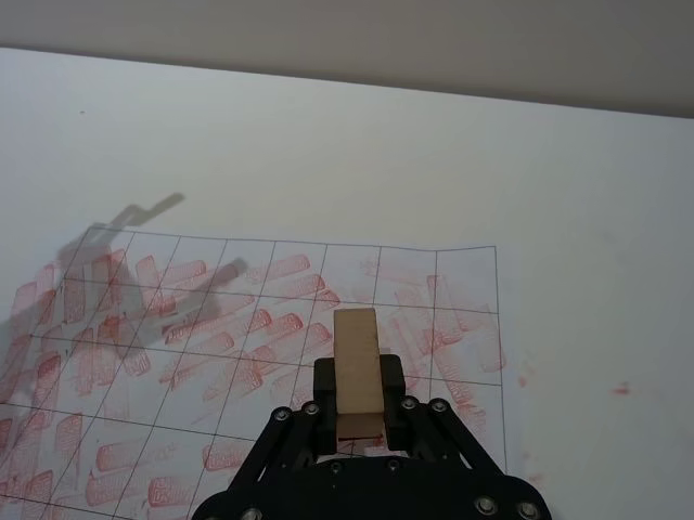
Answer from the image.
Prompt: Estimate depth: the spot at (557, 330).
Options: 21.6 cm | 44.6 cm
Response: 21.6 cm

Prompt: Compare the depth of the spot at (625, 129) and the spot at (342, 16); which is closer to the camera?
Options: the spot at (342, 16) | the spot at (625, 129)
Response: the spot at (625, 129)

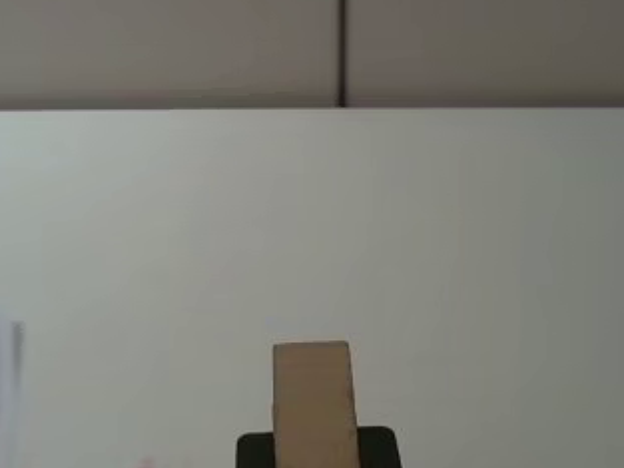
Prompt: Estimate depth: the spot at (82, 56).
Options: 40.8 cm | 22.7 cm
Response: 40.8 cm

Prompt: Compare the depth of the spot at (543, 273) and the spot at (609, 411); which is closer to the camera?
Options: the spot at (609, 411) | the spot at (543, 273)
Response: the spot at (609, 411)

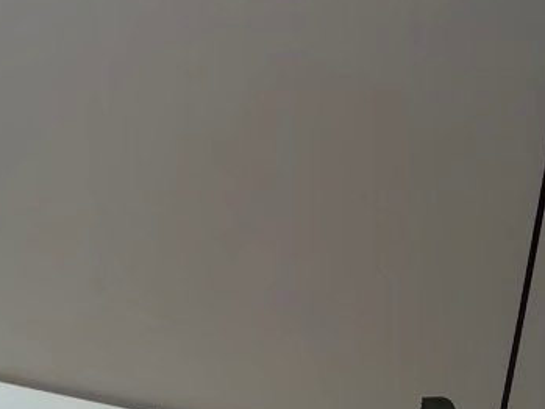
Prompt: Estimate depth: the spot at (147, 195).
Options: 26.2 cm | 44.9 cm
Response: 44.9 cm

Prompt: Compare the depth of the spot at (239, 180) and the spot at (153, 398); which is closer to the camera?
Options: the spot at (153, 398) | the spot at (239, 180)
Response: the spot at (239, 180)

